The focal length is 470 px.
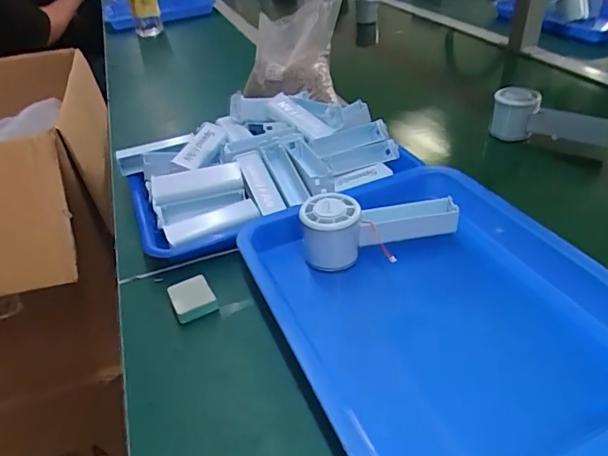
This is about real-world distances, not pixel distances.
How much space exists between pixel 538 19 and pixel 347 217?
0.737 meters

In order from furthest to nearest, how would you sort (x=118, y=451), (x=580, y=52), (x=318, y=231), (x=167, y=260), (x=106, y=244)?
(x=580, y=52) > (x=118, y=451) > (x=106, y=244) > (x=167, y=260) > (x=318, y=231)

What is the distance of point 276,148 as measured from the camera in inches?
21.95

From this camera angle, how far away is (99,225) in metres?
0.643

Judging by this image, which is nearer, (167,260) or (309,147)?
(167,260)

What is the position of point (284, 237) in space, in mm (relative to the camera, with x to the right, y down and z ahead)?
(-20, 10, 496)

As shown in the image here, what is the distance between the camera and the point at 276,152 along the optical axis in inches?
22.11

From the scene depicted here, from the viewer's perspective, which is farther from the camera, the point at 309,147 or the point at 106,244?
the point at 106,244

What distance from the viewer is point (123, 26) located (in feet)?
4.845

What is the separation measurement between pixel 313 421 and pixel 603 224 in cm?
85.1

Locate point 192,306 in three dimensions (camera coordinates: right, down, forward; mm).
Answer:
(-100, 70, 422)

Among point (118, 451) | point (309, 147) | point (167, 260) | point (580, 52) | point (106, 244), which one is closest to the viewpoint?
point (167, 260)

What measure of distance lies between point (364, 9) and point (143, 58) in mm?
645

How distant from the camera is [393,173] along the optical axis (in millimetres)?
540

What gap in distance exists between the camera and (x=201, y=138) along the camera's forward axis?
0.600 m

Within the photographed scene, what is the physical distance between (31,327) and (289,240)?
46.9 centimetres

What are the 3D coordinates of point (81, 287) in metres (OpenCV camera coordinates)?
(-0.322, 0.086, 0.679)

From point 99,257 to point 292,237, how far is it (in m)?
0.326

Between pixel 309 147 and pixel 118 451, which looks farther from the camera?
pixel 118 451

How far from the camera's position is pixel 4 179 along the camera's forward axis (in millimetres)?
496

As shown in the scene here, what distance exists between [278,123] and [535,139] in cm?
36.4

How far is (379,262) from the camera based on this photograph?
18.47 inches

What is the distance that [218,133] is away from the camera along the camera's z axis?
0.600 meters
